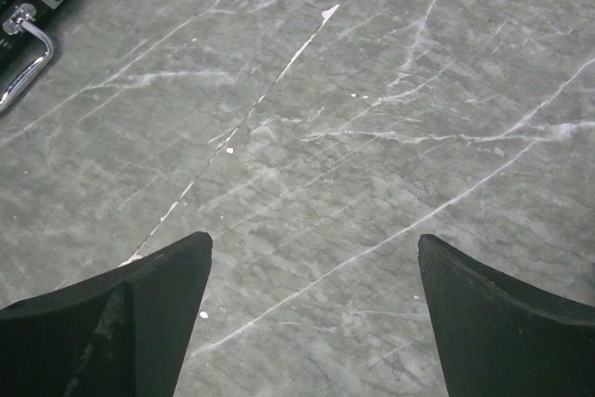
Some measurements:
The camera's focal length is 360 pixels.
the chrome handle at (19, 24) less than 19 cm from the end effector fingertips No.
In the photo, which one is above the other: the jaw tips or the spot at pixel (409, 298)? The jaw tips.
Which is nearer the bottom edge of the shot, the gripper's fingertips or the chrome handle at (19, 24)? The gripper's fingertips.
